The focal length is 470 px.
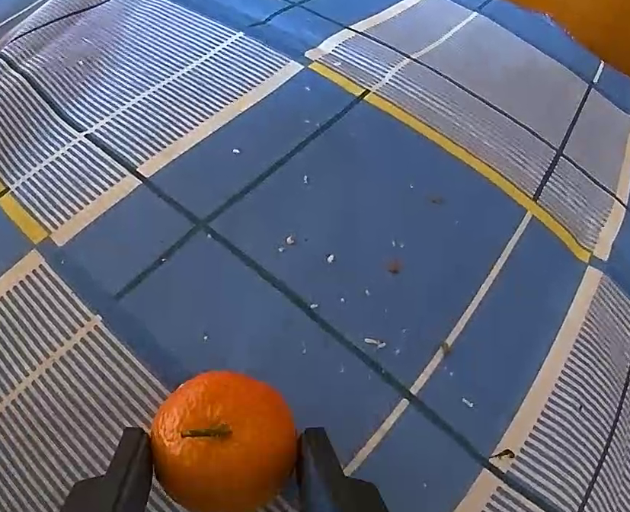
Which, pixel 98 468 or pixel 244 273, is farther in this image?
pixel 244 273

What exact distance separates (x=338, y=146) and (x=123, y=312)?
11.5 cm

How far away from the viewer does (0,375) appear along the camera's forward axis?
0.421 feet

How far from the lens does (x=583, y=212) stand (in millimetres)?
204

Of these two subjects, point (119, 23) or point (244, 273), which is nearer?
point (244, 273)

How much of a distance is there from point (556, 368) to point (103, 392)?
0.537 feet

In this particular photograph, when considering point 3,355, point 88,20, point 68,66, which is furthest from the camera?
point 88,20

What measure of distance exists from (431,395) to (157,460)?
0.300ft

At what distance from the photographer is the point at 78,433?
12.4 centimetres

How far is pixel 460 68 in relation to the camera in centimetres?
25.1

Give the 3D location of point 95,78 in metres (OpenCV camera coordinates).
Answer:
(-0.108, -0.096, 0.211)

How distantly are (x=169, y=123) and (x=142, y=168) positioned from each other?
0.03 m

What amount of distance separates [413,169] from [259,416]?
135mm

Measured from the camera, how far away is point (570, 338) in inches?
6.60

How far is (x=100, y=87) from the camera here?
0.686 ft

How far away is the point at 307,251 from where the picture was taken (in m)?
0.17

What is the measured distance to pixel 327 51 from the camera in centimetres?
24.2

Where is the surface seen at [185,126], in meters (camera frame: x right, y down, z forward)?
(-0.056, -0.059, 0.199)

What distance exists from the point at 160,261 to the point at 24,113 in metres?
0.11

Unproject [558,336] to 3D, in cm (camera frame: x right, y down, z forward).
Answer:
(9.9, 2.8, 16.8)

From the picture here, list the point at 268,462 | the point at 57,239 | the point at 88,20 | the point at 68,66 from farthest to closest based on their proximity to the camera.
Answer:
1. the point at 88,20
2. the point at 68,66
3. the point at 57,239
4. the point at 268,462

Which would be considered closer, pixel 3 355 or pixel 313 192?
pixel 3 355

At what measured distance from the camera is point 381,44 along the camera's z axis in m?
0.25
